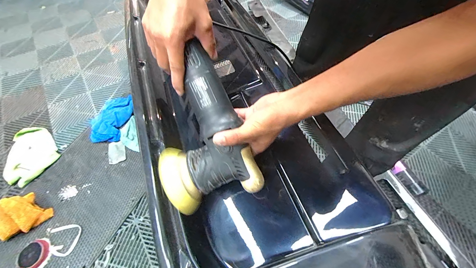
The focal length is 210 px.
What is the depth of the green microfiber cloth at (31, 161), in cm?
91.4
